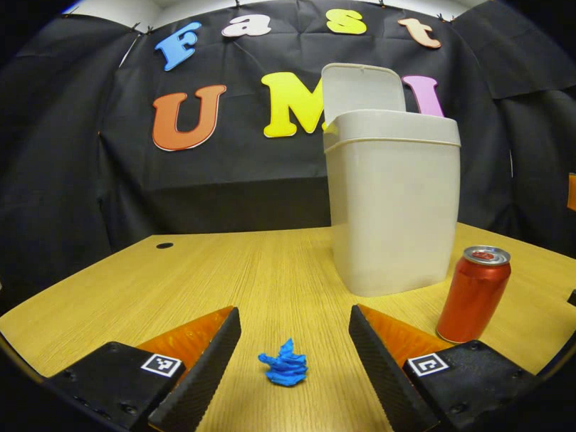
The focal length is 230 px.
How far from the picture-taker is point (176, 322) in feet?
0.77

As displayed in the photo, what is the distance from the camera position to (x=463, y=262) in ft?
0.53

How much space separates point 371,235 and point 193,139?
0.68 metres

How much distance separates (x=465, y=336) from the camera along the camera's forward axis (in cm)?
13.9

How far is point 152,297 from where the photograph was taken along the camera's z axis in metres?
0.29

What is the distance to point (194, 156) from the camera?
0.69 metres

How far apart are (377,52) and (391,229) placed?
89.1 centimetres

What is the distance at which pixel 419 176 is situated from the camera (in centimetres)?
24.5

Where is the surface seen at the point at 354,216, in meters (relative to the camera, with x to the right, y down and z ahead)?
(0.083, 0.001, 0.273)

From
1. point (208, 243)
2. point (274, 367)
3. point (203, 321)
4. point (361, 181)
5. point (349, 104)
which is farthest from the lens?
point (208, 243)

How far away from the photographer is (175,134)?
2.239ft

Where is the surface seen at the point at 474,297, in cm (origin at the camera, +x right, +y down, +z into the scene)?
(16.4, 8.3, 13.9)

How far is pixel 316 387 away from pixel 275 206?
60.0cm

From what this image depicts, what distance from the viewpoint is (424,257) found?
0.27 m

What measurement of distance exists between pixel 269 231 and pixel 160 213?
39.6 centimetres

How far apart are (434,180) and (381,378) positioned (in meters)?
0.27

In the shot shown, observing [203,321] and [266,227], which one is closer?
[203,321]

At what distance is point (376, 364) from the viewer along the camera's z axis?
0.08m

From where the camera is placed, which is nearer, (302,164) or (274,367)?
(274,367)

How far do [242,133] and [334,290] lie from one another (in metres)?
0.62

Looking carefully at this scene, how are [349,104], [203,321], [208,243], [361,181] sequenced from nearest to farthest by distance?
1. [203,321]
2. [361,181]
3. [349,104]
4. [208,243]

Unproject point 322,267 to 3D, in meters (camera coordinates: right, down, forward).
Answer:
(0.062, 0.106, 0.402)

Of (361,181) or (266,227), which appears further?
(266,227)
